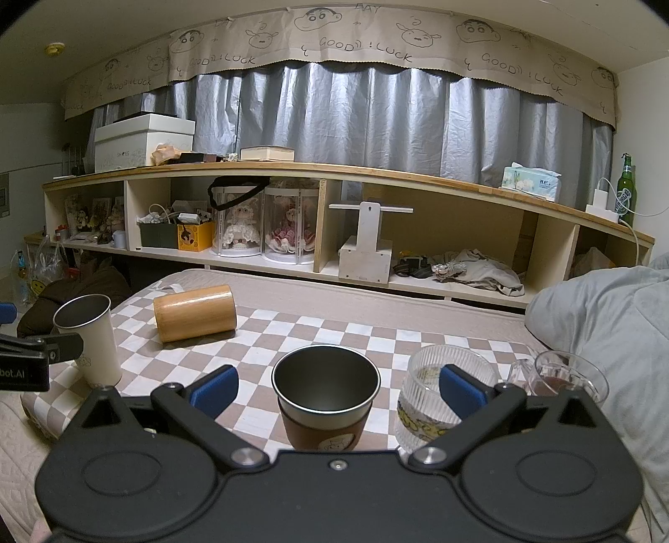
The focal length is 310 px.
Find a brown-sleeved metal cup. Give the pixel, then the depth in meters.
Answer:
[325,403], 0.271 meters

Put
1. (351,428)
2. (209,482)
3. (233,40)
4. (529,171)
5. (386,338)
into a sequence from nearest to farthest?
(209,482) → (351,428) → (386,338) → (529,171) → (233,40)

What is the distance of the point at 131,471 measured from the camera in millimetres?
43

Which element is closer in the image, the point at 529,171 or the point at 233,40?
the point at 529,171

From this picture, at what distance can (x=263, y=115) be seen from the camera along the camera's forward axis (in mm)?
1001

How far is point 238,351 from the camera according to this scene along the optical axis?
41.8 centimetres

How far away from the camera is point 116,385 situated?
309mm

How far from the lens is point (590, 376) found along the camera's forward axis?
0.208 m

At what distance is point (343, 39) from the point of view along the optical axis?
804 millimetres

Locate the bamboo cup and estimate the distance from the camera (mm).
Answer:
(194, 313), 409 mm

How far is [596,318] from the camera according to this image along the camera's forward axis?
1.522 feet

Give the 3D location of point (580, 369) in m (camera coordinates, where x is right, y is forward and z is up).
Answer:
(0.226, 0.223, -0.074)

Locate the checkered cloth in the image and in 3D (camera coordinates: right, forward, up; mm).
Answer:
(292, 333), at (-74, 468, -66)

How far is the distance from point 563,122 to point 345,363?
114.4 cm

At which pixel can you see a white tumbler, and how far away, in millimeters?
[90,338], 261 millimeters

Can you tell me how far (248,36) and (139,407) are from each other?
4.215 feet

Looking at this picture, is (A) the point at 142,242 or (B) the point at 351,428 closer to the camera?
(B) the point at 351,428

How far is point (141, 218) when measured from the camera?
91.6cm

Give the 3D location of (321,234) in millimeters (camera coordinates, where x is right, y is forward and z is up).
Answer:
(-49, 782, 143)

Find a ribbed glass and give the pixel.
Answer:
[422, 401]

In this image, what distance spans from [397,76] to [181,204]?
864mm

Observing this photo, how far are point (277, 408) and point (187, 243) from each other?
0.789 m
